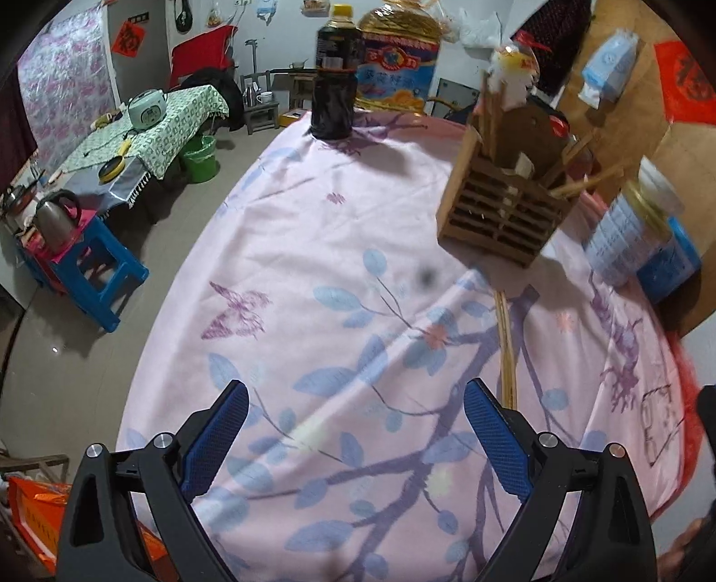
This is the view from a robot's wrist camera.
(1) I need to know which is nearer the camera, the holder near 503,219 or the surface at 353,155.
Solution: It looks like the holder near 503,219 is nearer.
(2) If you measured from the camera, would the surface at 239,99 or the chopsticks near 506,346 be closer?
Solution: The chopsticks near 506,346 is closer to the camera.
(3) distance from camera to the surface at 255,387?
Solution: Around 8.6 inches.
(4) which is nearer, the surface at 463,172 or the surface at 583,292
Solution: The surface at 463,172, by the look of it.
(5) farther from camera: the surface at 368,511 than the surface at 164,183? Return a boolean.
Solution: false
